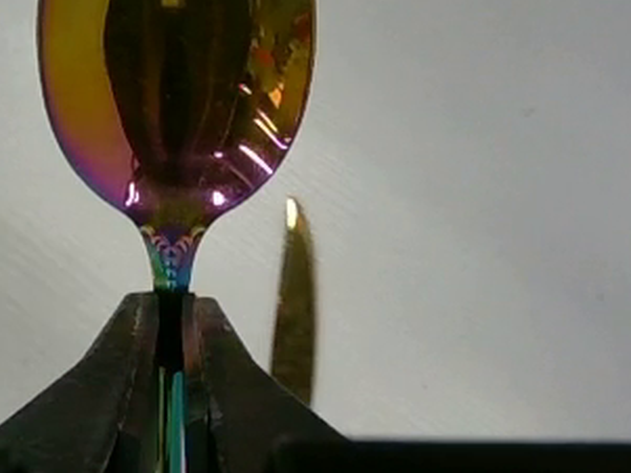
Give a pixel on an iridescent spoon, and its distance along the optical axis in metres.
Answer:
(177,13), 0.121 metres

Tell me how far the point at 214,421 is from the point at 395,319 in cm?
27.6

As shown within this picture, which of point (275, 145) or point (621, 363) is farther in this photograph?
point (621, 363)

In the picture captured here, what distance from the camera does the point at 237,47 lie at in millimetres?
127

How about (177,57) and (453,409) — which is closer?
(177,57)

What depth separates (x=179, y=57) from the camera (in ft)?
0.406

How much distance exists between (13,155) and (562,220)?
24.1cm

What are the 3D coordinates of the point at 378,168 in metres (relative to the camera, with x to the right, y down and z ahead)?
(0.026, -0.030, 0.370)

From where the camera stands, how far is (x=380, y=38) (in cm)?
38.1

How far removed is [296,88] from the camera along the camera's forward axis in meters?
0.135

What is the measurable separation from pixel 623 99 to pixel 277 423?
1.103ft

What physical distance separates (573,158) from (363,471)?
36.2 cm

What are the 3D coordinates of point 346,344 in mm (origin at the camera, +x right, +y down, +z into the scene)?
(12, 45, 357)

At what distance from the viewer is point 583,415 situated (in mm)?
360

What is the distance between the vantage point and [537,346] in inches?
14.29

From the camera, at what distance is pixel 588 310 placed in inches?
14.46

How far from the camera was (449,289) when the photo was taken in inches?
14.34

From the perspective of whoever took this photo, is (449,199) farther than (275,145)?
Yes
